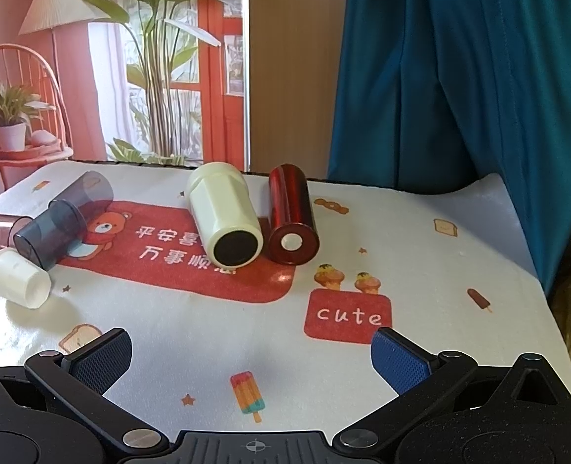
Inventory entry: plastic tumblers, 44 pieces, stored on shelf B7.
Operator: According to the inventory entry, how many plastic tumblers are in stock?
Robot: There are 44 pieces in stock.
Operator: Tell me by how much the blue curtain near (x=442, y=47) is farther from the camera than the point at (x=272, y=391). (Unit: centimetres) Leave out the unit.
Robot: 12.3
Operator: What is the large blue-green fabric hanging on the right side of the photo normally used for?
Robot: It is normally used to cover a window or opening and block light.
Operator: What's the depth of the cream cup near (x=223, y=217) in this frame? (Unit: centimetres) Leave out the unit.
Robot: 42.4
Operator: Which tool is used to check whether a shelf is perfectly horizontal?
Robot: A spirit level is used to check that a shelf is horizontal.
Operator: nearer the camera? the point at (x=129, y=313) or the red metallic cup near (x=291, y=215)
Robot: point at (x=129, y=313)
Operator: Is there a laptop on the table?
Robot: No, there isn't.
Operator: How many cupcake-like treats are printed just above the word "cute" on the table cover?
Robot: There are two.
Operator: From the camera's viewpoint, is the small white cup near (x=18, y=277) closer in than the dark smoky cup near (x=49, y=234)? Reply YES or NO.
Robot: YES
